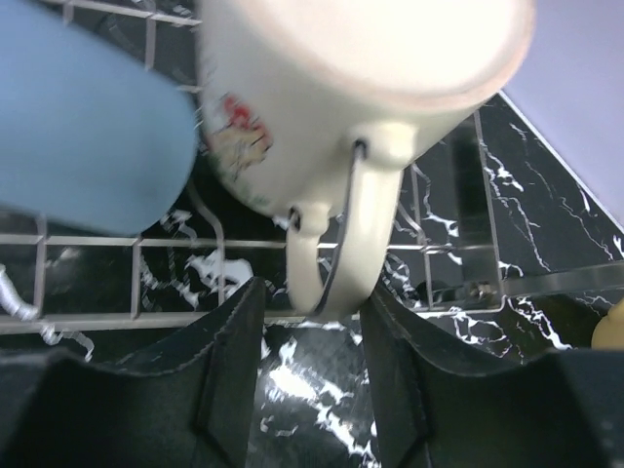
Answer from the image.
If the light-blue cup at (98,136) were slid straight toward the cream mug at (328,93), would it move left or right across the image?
right
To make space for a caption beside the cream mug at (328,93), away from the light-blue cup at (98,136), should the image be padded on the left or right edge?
right
